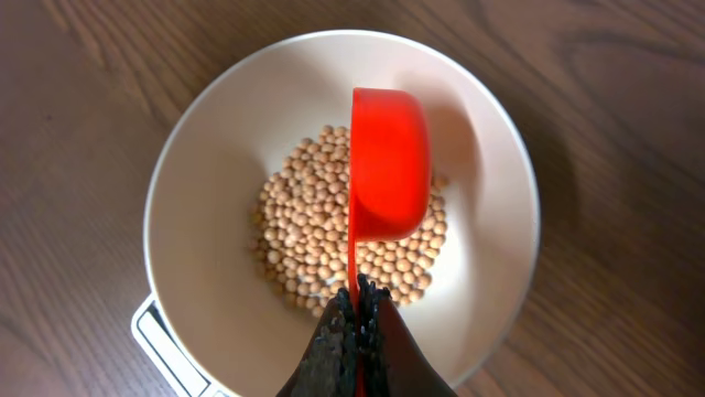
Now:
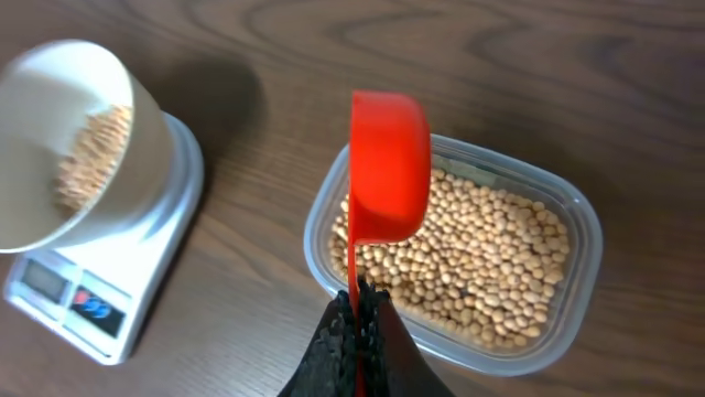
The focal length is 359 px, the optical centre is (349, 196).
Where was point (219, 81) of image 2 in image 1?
hidden
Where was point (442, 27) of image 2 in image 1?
out of view
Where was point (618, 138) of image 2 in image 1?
out of view
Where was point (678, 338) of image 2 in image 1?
out of view
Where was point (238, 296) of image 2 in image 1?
out of view
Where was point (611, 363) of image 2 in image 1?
out of view
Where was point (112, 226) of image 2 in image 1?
hidden
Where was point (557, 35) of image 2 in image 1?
out of view
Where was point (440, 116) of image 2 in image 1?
out of view
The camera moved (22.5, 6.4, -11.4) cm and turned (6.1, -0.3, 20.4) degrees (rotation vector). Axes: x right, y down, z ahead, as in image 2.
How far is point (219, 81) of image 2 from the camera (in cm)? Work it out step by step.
Match in image 1: hidden, so can't triangulate
Depth by eye ≈ 36.9 cm
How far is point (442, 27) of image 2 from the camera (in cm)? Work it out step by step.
Match in image 1: out of view, so can't triangulate
Depth by eye ≈ 32.3 cm
